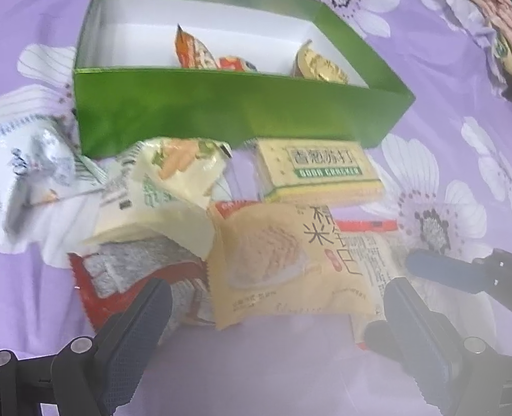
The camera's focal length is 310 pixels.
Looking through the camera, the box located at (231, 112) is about 0.20 metres away.
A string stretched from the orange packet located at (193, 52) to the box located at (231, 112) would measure 0.07 metres.
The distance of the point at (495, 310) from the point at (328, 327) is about 0.20 metres.
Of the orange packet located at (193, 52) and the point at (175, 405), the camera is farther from the orange packet located at (193, 52).
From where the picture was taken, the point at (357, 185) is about 0.23 metres away.
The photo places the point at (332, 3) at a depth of 0.49 metres.
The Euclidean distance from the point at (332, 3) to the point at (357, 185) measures 0.45 metres.
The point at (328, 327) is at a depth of 0.17 metres.
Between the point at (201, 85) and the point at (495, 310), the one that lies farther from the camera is the point at (495, 310).
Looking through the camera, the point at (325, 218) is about 0.19 metres away.
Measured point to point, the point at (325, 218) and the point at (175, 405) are 0.13 metres apart.
